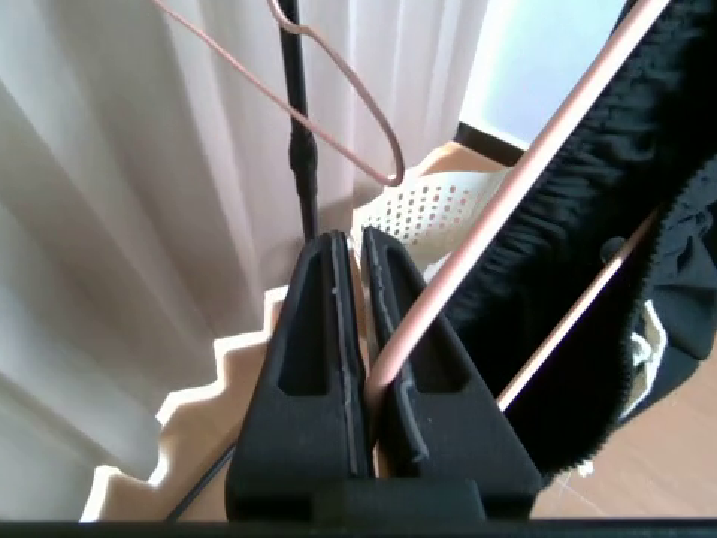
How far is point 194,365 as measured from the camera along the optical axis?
118.1 cm

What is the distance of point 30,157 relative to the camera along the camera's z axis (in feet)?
1.955

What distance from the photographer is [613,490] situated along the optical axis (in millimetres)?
1197

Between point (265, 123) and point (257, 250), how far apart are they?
15.30 inches

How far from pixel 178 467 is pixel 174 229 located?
0.638 metres

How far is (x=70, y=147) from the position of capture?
624 millimetres

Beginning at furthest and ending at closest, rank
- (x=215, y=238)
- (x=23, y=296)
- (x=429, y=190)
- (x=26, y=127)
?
(x=429, y=190) → (x=215, y=238) → (x=23, y=296) → (x=26, y=127)

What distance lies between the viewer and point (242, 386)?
130.3 cm

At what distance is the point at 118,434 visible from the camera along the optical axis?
999 millimetres

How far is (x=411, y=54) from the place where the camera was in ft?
4.177

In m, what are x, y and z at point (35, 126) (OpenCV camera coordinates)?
(-0.393, -0.174, 0.558)

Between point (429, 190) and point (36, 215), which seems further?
point (429, 190)

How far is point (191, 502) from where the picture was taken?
1.130 meters

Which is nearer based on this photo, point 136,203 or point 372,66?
point 136,203

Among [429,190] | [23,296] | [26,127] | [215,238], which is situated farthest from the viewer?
[429,190]

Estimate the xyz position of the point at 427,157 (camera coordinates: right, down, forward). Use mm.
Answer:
(245, -401, 1798)

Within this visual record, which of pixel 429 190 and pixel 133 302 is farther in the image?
pixel 429 190

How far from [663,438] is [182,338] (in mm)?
1192

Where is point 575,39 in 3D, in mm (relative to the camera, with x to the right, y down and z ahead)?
(592, -630, 1393)

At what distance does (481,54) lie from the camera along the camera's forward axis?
1.596 meters

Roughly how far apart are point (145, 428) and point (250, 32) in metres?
0.897

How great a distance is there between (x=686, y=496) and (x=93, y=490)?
1401 mm

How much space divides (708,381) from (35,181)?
62.79 inches
